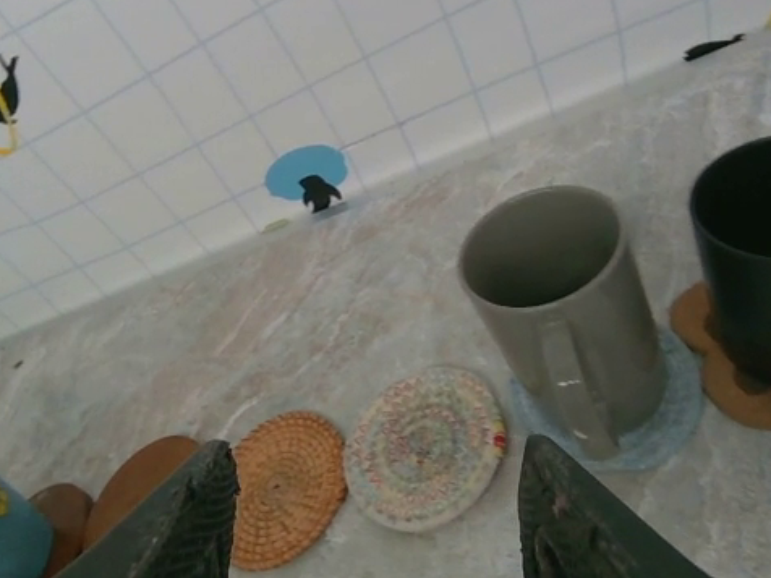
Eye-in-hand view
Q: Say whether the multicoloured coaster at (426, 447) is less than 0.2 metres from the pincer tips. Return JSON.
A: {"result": false}
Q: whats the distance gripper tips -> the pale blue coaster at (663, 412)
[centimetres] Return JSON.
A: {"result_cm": 28.6}
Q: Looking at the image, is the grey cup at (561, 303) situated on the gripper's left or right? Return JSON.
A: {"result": "right"}
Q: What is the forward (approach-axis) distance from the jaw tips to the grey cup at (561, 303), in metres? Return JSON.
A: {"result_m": 0.158}
